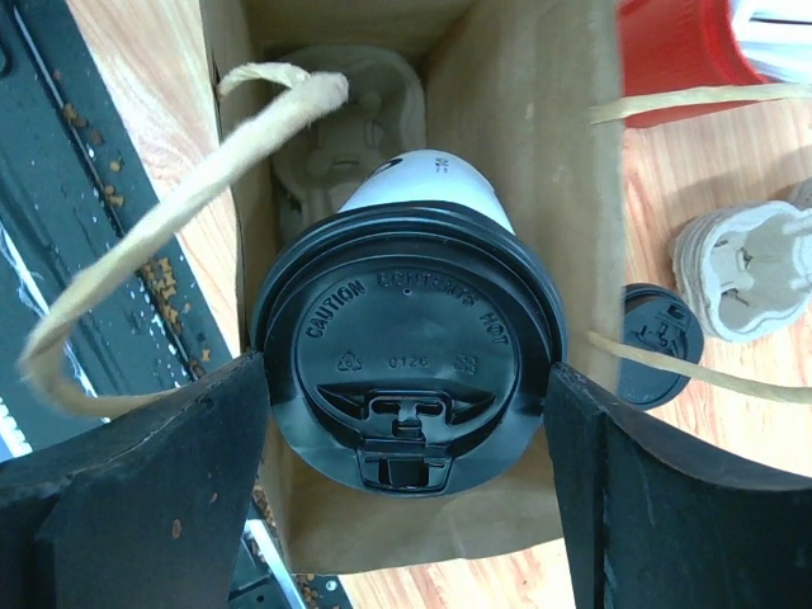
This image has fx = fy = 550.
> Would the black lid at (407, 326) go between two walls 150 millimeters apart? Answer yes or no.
Yes.
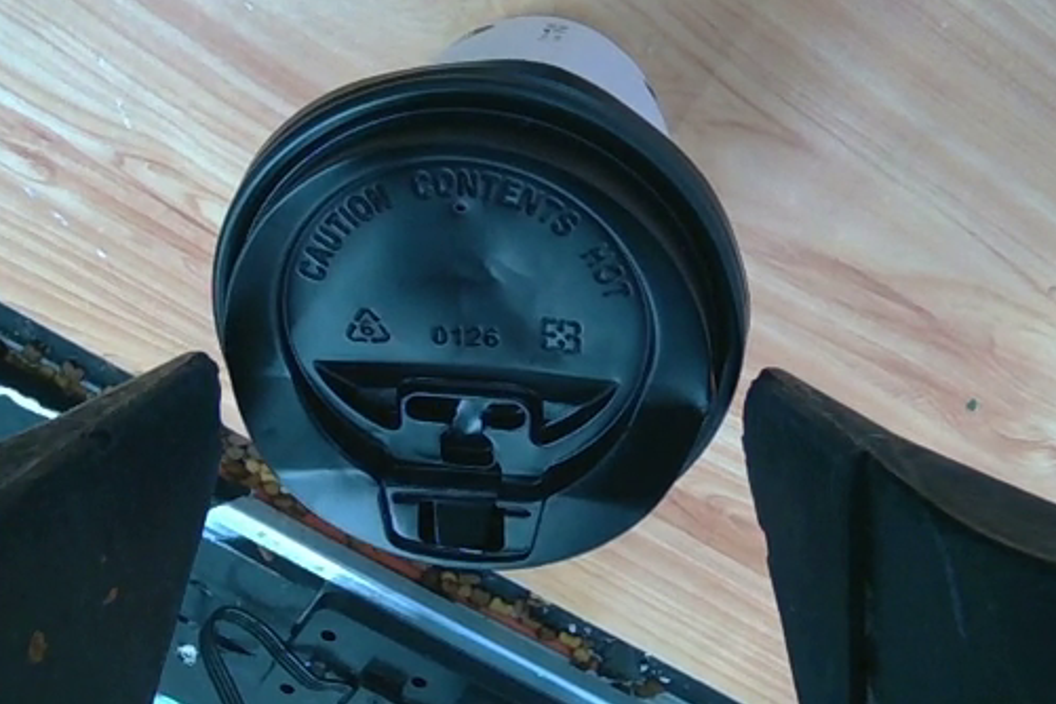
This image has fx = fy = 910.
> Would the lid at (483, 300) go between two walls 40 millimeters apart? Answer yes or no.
No.
